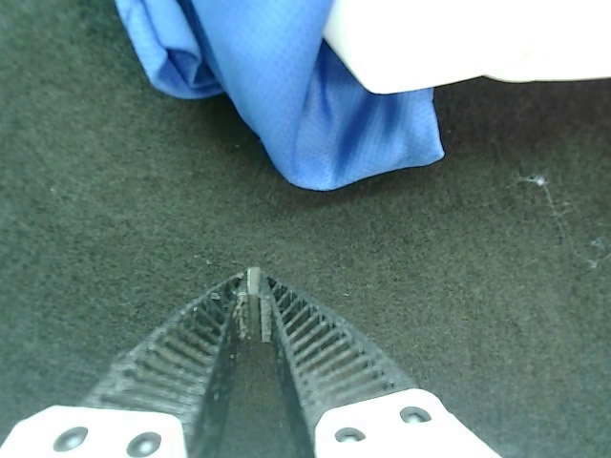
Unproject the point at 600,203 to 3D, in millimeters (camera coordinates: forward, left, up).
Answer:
(171, -120, 8)

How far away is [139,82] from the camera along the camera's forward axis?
0.538 ft

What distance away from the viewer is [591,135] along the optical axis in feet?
0.561

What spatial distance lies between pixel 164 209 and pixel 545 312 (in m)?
0.153

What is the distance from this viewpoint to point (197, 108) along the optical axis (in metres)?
0.164

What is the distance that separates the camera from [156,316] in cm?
16.4

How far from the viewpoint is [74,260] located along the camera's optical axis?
164 millimetres

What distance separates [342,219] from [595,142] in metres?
0.104

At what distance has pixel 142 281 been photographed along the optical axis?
0.164 meters

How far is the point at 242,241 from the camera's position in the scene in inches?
6.48

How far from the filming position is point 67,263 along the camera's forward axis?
164mm

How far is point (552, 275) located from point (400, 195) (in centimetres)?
6.7

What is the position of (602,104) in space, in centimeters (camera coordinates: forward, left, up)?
(17.1, -12.1, 4.7)

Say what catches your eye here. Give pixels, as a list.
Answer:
- white shirt [458,39]
- dark blue shirt [315,106]

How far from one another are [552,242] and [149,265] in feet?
0.513
